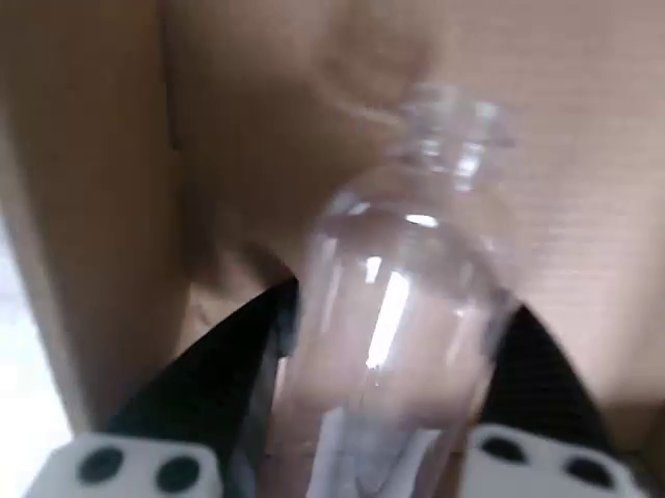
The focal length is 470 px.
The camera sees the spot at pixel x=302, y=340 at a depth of 0.136 meters.
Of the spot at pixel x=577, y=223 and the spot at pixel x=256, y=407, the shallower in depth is the spot at pixel x=256, y=407.
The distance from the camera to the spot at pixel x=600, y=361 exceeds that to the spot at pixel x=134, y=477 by 0.070 meters.
